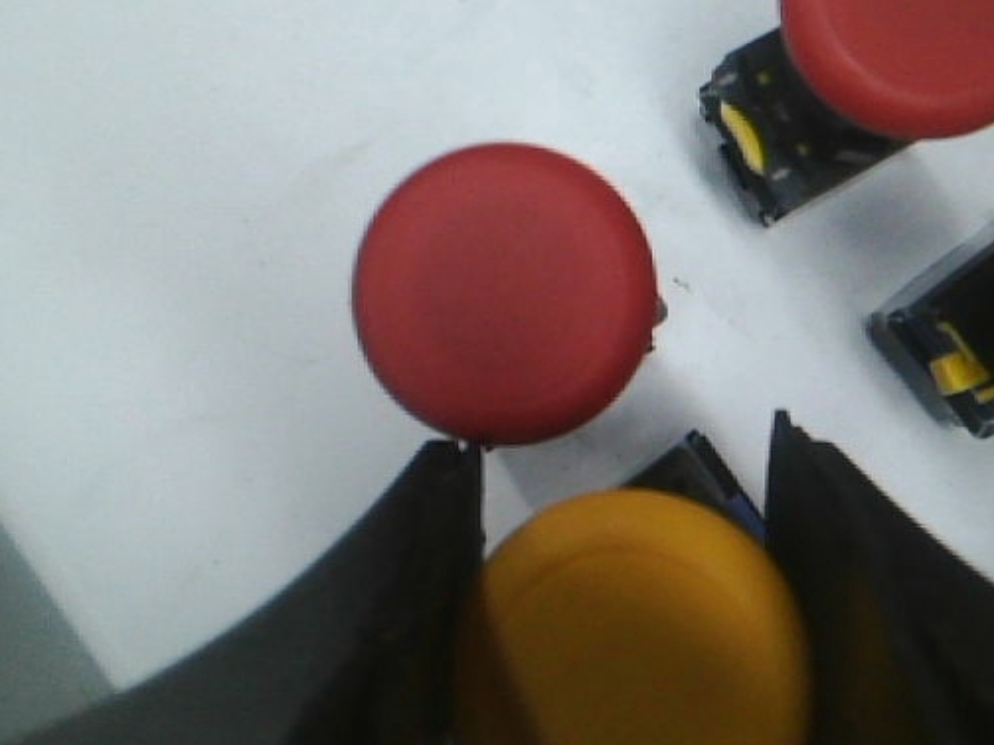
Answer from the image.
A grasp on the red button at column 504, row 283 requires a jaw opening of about 0.04 meters.
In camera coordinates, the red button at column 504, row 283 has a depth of 0.12 meters.
